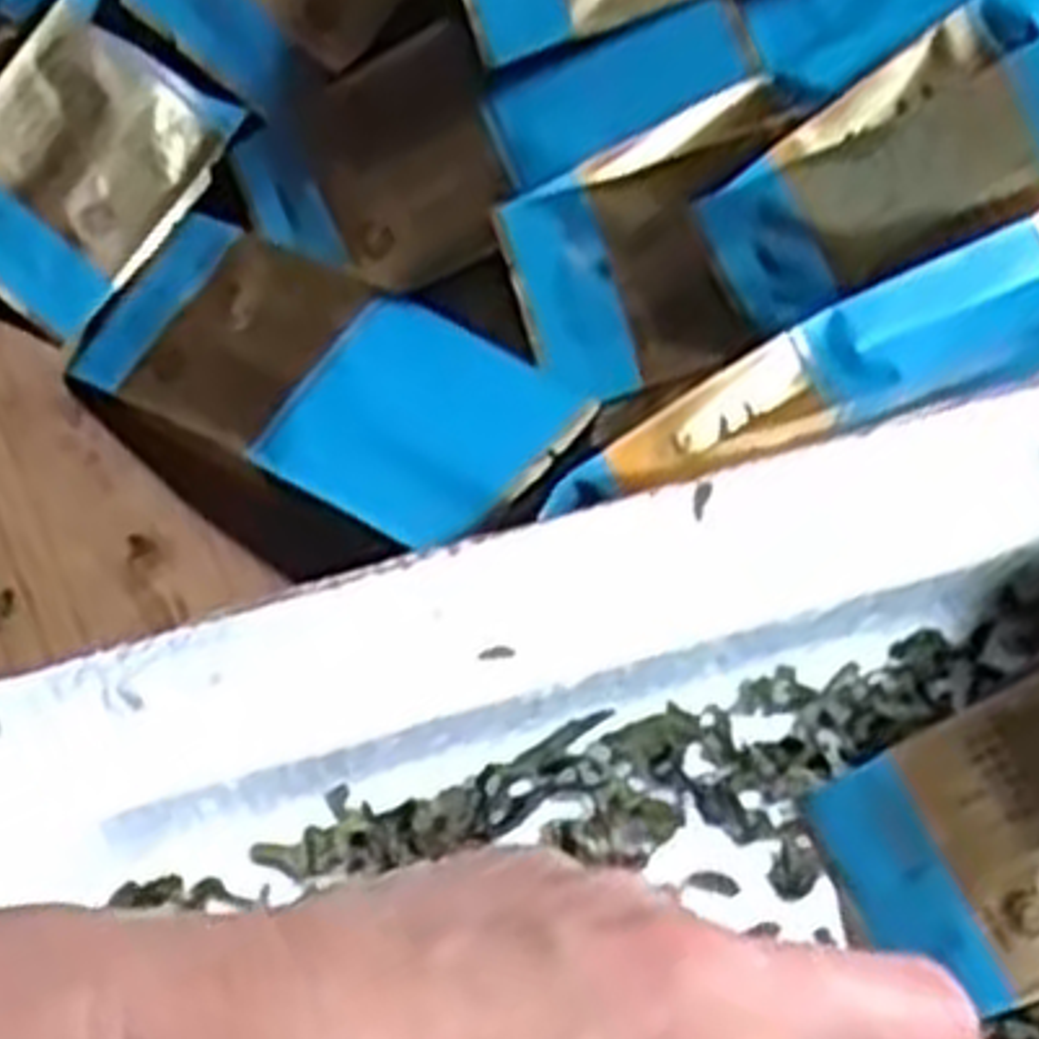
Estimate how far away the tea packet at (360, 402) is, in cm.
44.1
